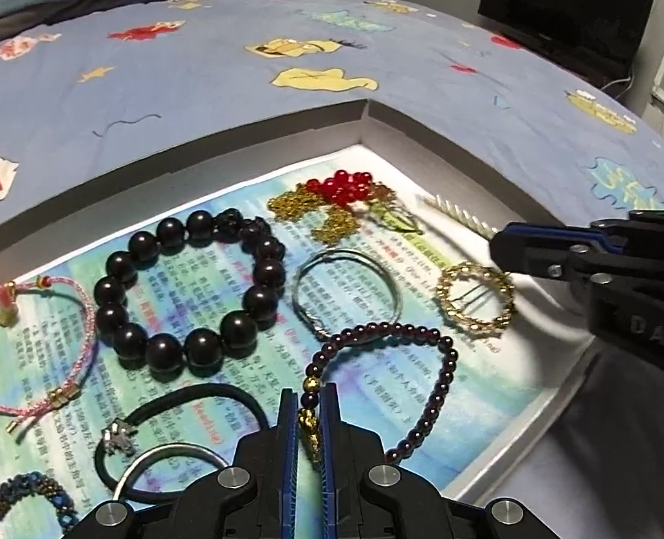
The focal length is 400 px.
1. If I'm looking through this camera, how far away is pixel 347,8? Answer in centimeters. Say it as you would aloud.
Seventy centimetres.
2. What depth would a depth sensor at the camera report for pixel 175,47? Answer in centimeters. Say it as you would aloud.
Forty-three centimetres.
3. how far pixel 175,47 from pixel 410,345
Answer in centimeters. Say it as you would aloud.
Forty-eight centimetres.
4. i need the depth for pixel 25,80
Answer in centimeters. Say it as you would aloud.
Thirty-six centimetres.
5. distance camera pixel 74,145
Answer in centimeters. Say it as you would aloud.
Twenty-four centimetres.
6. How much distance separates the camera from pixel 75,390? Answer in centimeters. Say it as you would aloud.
Twelve centimetres.
